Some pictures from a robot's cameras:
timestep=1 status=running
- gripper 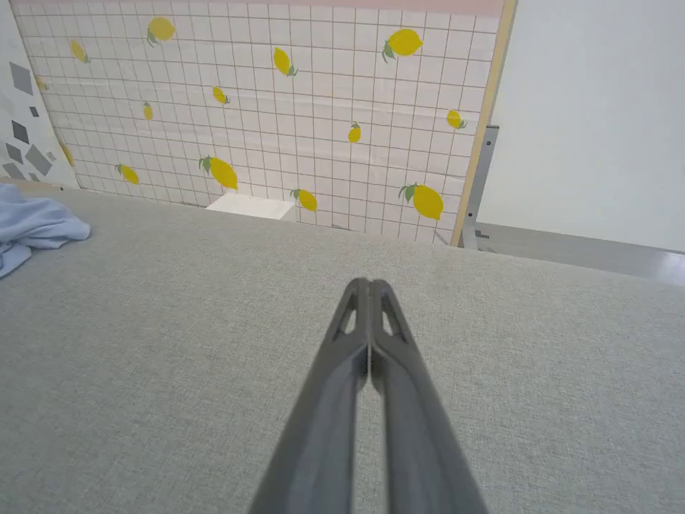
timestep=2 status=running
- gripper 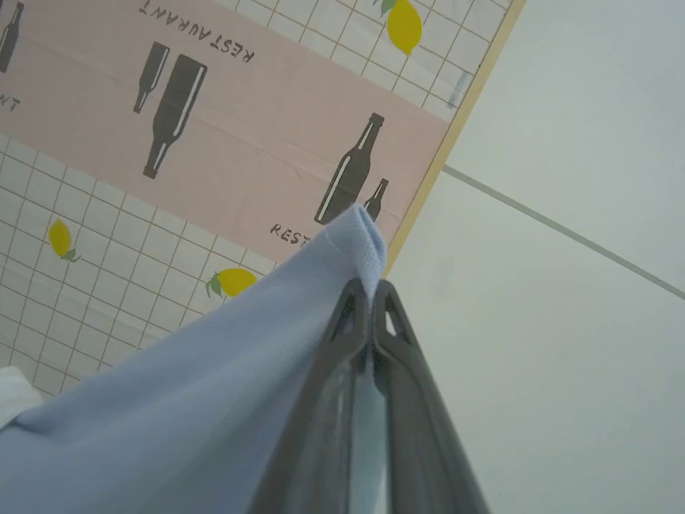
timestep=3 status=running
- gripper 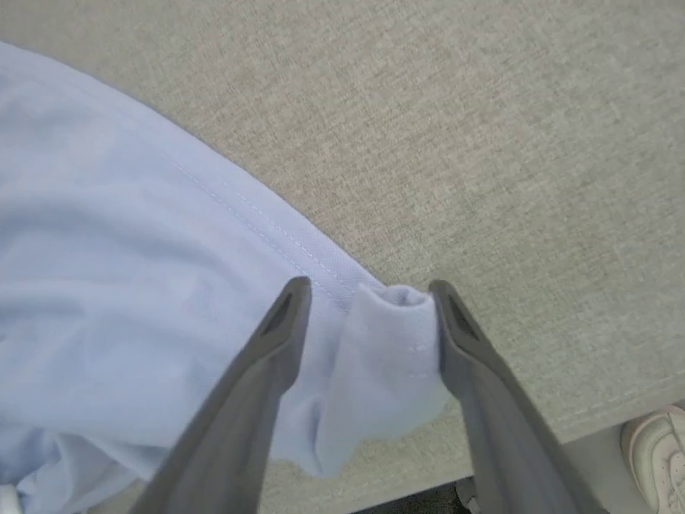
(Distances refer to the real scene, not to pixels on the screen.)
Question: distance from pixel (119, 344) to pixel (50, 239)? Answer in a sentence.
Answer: The distance is about 0.066 m.

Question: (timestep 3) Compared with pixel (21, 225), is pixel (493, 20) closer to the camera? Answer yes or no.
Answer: Yes

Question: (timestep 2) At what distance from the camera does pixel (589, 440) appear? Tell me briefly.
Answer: Estimated at 0.796 m.

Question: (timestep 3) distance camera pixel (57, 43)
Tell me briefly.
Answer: 0.189 m.

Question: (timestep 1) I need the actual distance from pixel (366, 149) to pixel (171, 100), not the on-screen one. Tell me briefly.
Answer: Somewhere around 0.554 m.

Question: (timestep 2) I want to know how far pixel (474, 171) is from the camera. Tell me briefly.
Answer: 0.710 m from the camera.

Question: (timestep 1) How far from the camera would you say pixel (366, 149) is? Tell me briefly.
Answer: Approximately 0.891 m.

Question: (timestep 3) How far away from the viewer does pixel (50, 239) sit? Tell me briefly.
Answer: 0.173 m or so.

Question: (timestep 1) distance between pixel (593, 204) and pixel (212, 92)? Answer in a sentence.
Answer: They're about 1.106 m apart.

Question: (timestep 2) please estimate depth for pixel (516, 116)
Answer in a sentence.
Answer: It's roughly 0.690 m from the lens.

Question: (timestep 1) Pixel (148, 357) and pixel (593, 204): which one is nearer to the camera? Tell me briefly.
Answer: Pixel (148, 357), by the look of it.

